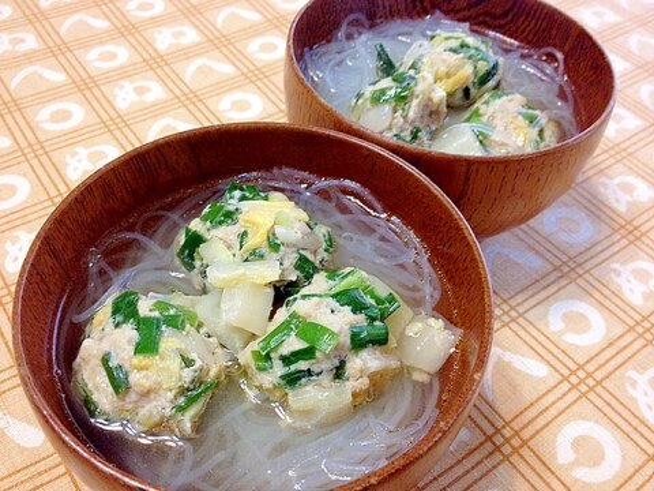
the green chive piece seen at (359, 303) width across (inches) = 0.2
